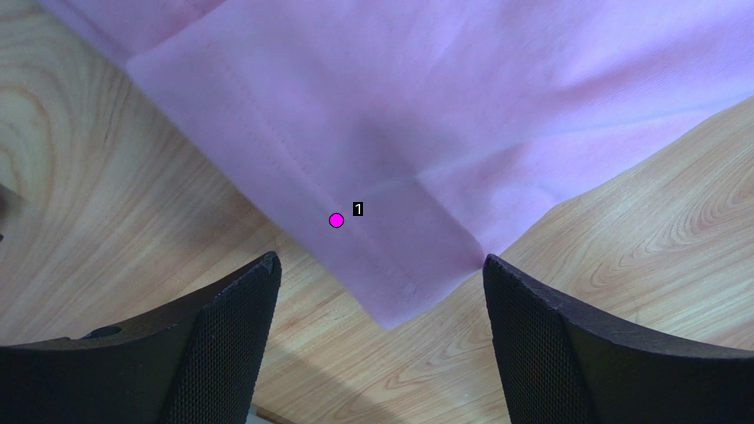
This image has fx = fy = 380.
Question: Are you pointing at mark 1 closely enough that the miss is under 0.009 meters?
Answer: no

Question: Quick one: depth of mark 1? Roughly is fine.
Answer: The depth is 0.15 meters.

